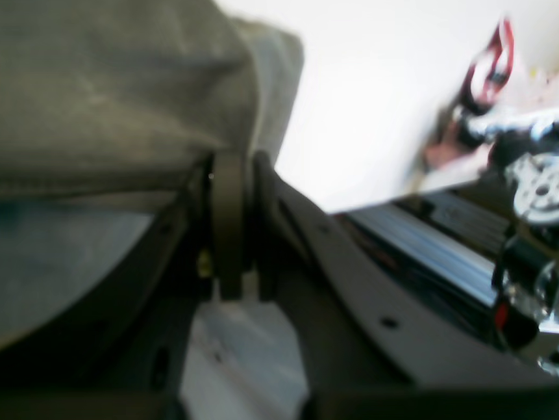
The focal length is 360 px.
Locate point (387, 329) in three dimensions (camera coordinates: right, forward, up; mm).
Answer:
(17, 59, -19)

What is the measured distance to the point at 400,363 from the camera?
0.173 ft

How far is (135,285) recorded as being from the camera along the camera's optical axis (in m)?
0.065

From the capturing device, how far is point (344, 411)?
0.130 ft

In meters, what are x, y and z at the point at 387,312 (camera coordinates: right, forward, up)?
(0.018, 0.063, -0.017)

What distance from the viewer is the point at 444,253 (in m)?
0.792

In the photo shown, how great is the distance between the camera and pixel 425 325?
0.061 m

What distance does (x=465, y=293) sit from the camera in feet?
2.449

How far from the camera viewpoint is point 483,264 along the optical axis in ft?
2.523

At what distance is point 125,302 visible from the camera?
0.199 ft
